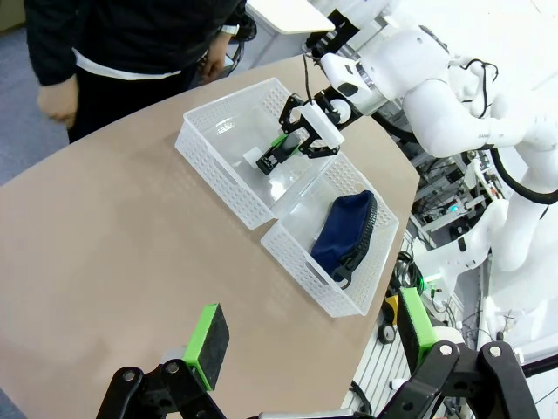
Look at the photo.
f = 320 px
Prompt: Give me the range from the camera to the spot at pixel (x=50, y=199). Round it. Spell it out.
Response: thirty-four centimetres

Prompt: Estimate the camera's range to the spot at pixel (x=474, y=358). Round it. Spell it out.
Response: eight centimetres

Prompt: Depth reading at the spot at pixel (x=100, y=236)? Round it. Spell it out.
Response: thirty-seven centimetres

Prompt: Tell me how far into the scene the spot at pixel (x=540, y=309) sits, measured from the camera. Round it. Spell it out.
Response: ninety-three centimetres

